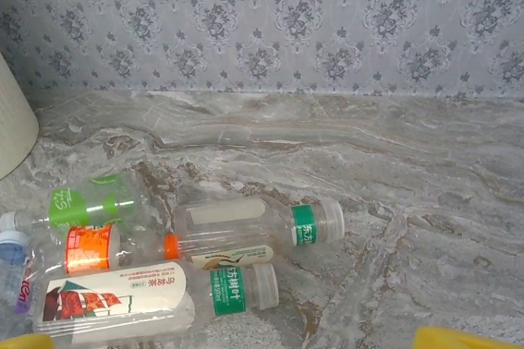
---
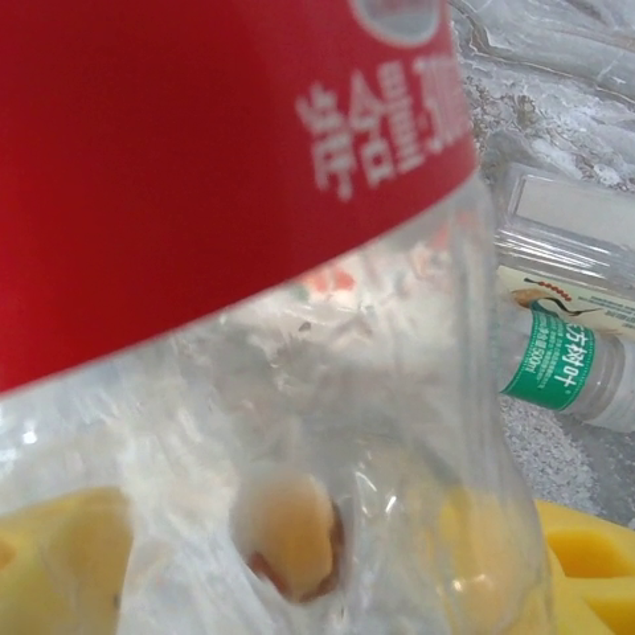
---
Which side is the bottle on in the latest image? right
